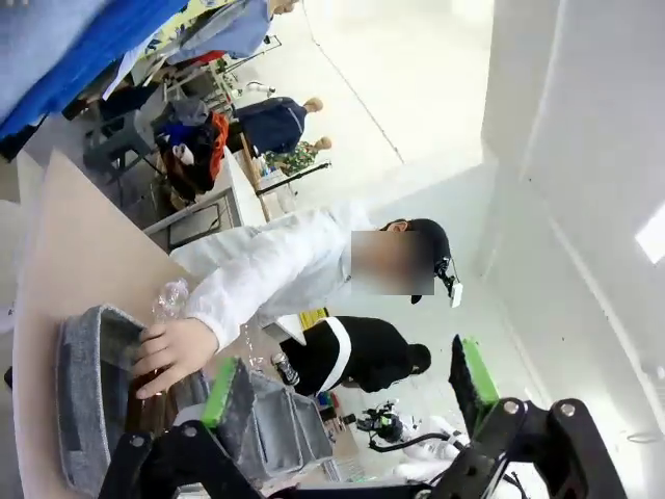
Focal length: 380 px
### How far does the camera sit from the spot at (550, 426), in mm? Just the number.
88

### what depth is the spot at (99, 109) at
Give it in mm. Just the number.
2207

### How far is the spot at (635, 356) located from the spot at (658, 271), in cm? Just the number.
62.2

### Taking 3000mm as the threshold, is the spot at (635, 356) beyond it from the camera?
No.

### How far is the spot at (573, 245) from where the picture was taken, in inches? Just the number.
76.4

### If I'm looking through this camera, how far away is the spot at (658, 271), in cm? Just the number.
127.1

